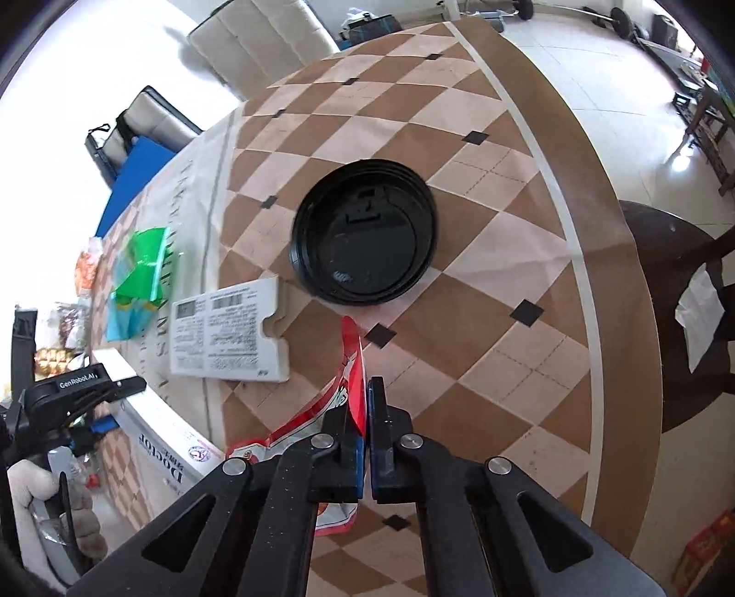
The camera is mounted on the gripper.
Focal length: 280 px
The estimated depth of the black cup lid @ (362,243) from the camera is 7 inches.
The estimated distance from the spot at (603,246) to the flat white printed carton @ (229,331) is 10 inches.
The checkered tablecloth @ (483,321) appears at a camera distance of 5 inches.
